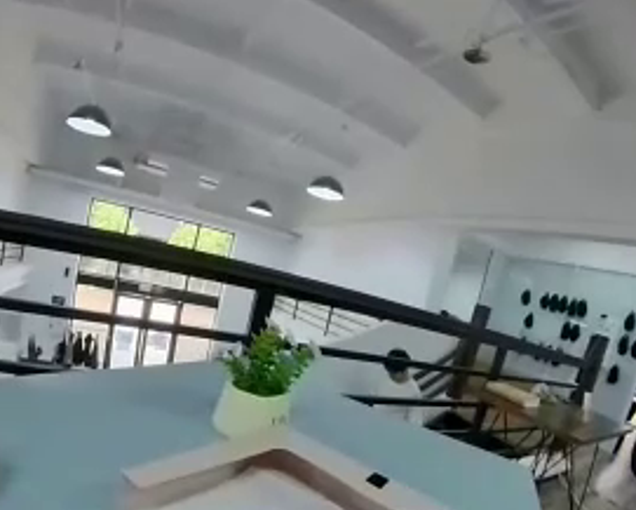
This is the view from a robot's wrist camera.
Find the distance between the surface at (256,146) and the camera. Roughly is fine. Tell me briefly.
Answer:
6.7m from the camera.
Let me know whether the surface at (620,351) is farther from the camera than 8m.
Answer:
No
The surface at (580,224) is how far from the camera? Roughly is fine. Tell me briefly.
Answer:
About 3.1m from the camera.
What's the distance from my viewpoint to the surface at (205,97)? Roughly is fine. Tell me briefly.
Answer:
5.5m.
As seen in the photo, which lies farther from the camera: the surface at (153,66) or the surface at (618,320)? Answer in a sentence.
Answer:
It's the surface at (153,66).
